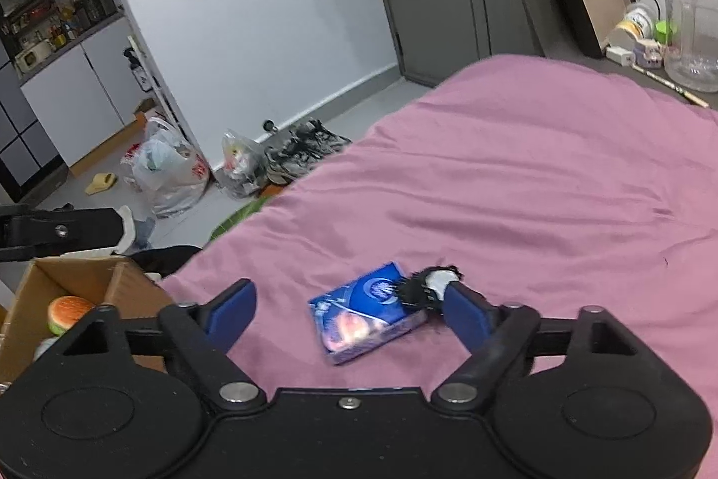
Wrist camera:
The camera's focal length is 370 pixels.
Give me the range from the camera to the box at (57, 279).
about 29.1 cm
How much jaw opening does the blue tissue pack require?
about 6.0 cm
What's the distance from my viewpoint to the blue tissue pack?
about 24.3 cm
